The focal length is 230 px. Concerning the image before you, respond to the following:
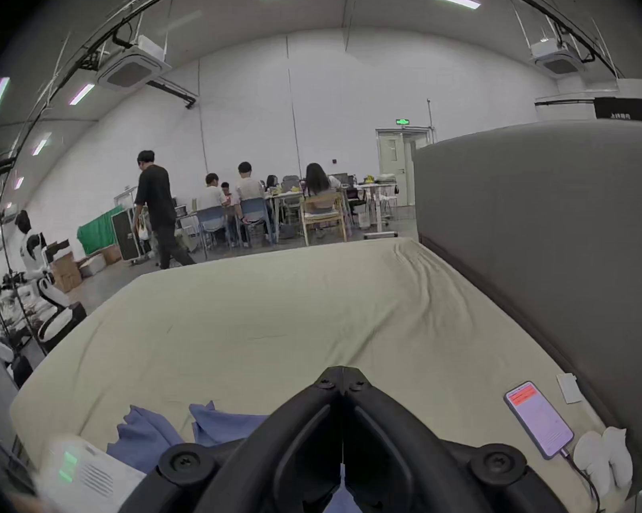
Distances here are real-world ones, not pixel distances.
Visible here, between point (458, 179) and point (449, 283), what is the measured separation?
1.258ft

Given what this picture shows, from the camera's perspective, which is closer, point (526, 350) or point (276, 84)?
point (526, 350)

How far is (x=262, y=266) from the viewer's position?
1.14 metres

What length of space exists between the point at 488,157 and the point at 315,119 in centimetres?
577.0

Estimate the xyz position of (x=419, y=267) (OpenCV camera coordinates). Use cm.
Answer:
(39.5, 4.0, 85.7)

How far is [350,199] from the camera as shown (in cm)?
456.0

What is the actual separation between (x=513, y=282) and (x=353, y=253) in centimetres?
75.8

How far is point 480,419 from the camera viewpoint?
24.8 centimetres

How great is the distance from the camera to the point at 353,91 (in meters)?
4.93

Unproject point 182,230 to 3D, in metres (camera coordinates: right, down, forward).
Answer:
(-2.612, -0.531, 3.793)

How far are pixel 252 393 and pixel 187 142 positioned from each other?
23.421 feet

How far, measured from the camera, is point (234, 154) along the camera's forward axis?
5524 millimetres

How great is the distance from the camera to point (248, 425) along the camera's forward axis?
319 millimetres

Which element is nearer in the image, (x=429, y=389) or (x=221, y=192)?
(x=429, y=389)

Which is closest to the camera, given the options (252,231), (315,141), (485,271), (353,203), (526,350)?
(526,350)

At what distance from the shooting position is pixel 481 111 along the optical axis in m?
4.79

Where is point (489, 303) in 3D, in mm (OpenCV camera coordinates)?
(502, 132, 544)

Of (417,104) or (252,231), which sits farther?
(417,104)

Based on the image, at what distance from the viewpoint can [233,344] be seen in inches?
22.33

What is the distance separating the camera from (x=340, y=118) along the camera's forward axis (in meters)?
5.21

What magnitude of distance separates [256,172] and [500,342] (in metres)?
6.20

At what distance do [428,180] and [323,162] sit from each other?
508.9 centimetres

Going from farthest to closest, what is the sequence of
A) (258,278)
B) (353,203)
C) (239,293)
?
(353,203) > (258,278) > (239,293)
